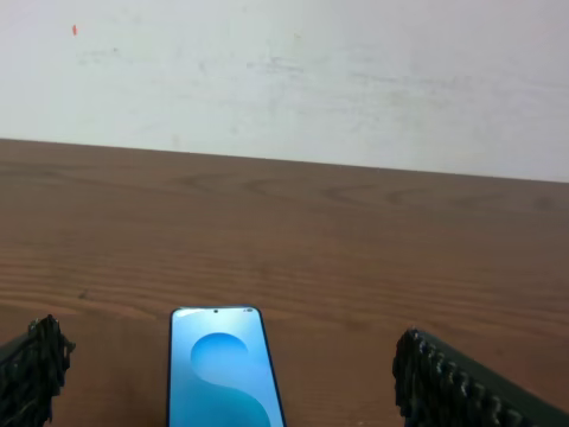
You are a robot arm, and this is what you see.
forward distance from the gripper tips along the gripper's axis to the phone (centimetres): 10.5
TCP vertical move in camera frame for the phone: down
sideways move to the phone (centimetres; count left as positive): 0.4
